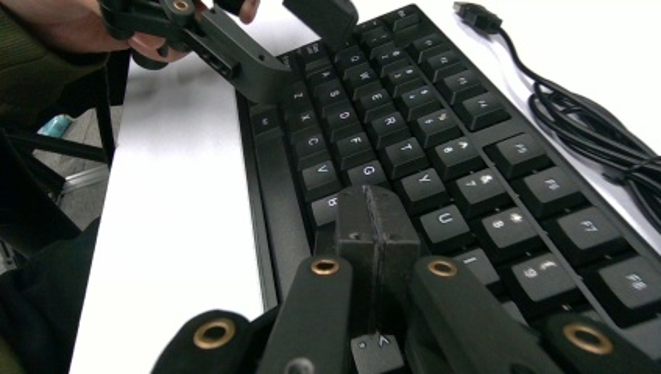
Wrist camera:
Query: Need depth of pixel (78, 150) from the camera. (in millimetres)
Result: 1153 millimeters
Query: I wonder if pixel (131, 122) is further away from the camera than pixel (596, 36). (yes/no)
Result: yes
Query: Pick the nearer of pixel (307, 91) and pixel (387, 279).
Result: pixel (387, 279)
Query: What's the distance from my viewpoint to pixel (237, 133) in millimetres?
Result: 209 millimeters
